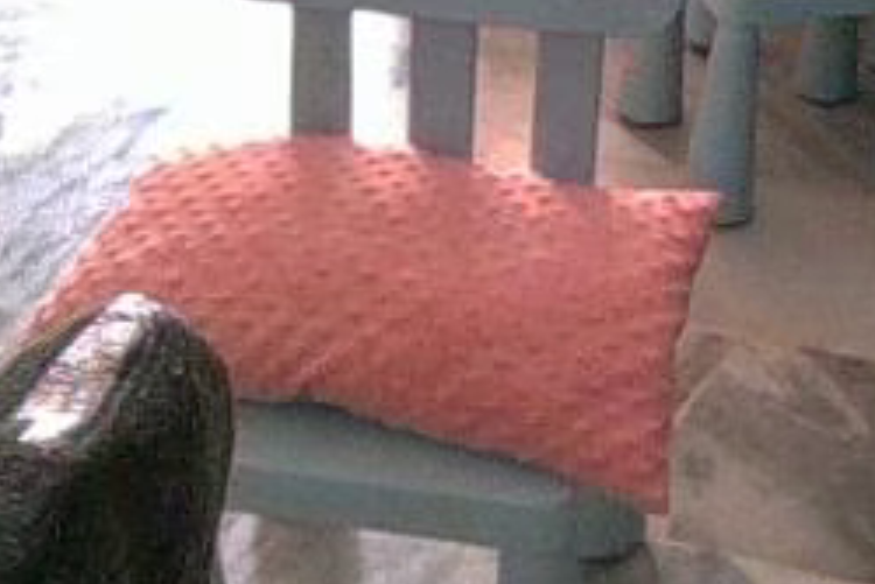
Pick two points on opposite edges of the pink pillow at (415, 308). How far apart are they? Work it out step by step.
Real size ~ 40.1 cm
Opposite edges: (82, 255), (670, 349)
Size in the image = sqrt((670 - 82)**2 + (349 - 255)**2) = 595 px
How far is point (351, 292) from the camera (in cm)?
88.1
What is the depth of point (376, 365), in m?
0.859
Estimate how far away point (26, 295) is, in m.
1.507
